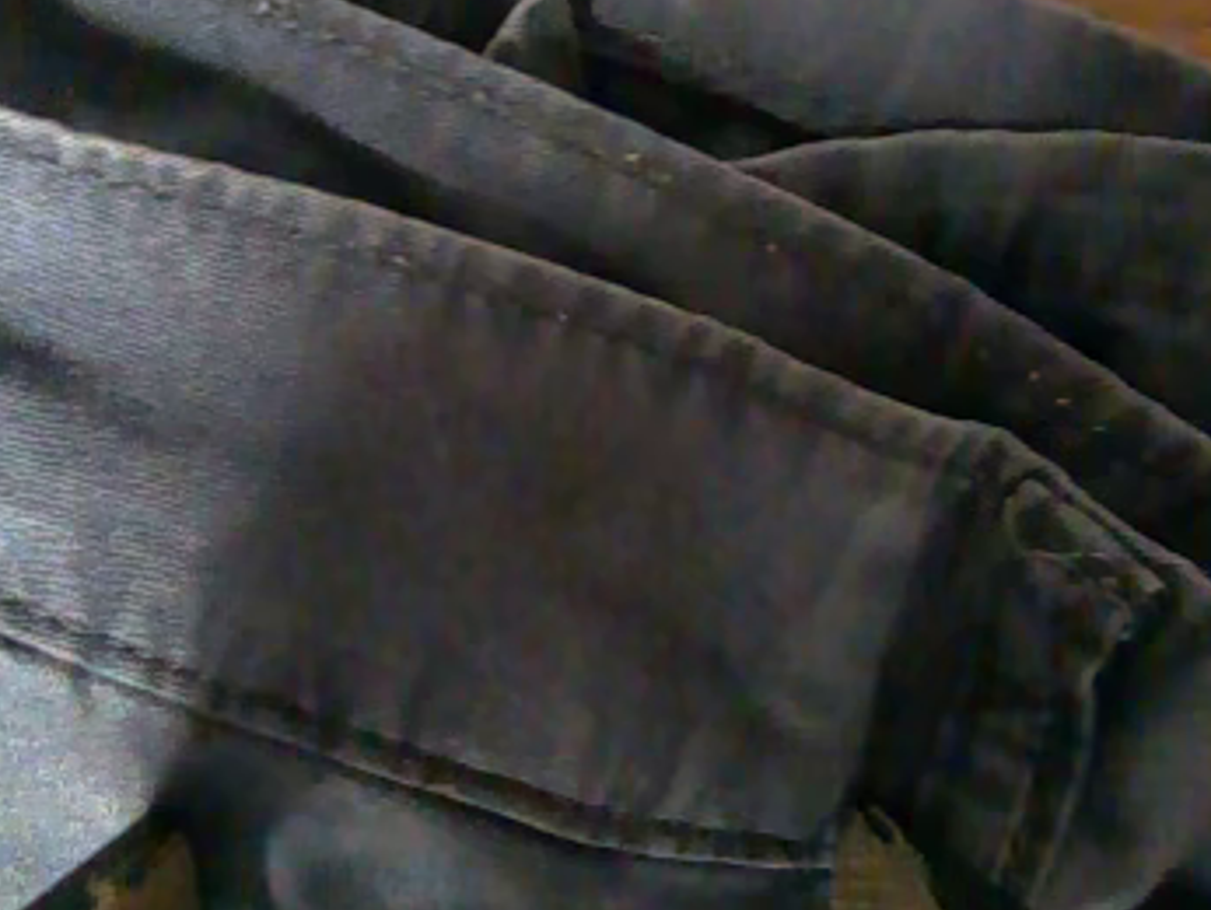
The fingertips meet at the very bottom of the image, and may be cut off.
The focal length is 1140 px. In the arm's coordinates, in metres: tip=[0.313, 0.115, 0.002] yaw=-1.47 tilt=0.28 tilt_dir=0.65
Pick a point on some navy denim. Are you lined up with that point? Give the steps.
Navy denim: pixel (369, 365)
Where the gripper would land: (508, 902)
Error right in the image ≈ -0.011 m
Error up in the image ≈ 0.044 m
Image right, in the arm's axes = (cos(yaw), sin(yaw)) = (cos(-1.47), sin(-1.47)) = (0.101, -0.995)
Image up, in the arm's axes = (-sin(yaw), cos(yaw)) = (0.995, 0.101)
Move = error right · image right + error up · image up = -0.011 · (0.101, -0.995) + 0.044 · (0.995, 0.101) = (0.043, 0.015) m
New position = tip + move = (0.313, 0.115) + (0.043, 0.015) = (0.356, 0.130) m
Length of the move = √(0.043² + 0.015²) = 0.046 m
Lined up (within 0.02 m)? 0.046 ≥ 0.02, so no
